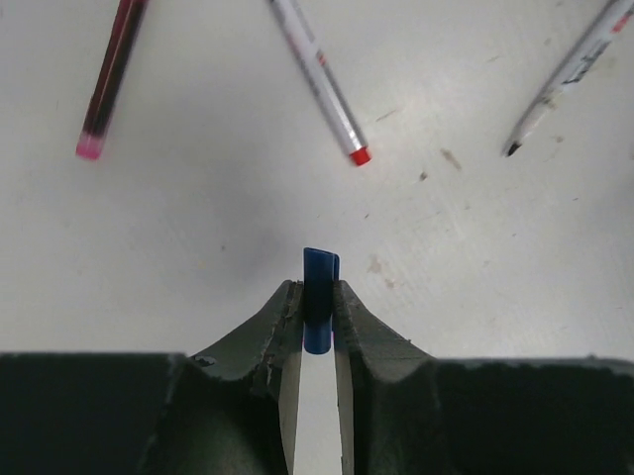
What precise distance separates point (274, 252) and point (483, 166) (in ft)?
0.387

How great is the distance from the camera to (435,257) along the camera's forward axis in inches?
8.34

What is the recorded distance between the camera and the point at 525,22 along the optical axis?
0.183 meters

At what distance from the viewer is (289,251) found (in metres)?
0.208

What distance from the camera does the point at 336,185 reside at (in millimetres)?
200

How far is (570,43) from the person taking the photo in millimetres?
186

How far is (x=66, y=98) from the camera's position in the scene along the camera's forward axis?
0.184 meters

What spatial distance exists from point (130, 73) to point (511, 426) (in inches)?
8.14

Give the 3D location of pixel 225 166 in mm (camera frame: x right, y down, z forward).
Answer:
(-46, -38, 195)

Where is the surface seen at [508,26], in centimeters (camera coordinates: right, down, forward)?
(9.1, -10.3, 18.3)

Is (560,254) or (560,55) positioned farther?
(560,254)

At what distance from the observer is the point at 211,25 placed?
7.02 inches

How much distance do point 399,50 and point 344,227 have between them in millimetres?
90

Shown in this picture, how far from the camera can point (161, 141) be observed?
19.0 cm

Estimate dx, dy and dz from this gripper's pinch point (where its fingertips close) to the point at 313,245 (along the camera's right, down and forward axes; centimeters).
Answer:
(-0.2, -1.6, 5.8)

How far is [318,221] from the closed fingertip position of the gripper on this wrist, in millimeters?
62

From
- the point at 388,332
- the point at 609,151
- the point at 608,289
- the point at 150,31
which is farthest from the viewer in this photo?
the point at 608,289

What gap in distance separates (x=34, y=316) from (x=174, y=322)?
3.02 inches

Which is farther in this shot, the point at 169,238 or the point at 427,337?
the point at 427,337

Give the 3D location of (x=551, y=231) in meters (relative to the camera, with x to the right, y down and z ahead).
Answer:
(0.128, -0.006, 0.210)

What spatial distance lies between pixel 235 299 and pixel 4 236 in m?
0.123

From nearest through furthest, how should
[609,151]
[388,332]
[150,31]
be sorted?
1. [388,332]
2. [150,31]
3. [609,151]

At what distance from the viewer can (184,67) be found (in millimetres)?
183

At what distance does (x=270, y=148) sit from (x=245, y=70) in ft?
0.125

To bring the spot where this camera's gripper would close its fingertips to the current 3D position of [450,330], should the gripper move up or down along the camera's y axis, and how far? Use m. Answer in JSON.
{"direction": "down", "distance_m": 0.033}

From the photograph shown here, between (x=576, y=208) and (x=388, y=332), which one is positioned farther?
(x=576, y=208)

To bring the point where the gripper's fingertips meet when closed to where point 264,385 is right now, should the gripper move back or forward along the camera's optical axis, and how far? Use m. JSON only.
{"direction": "back", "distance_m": 0.095}
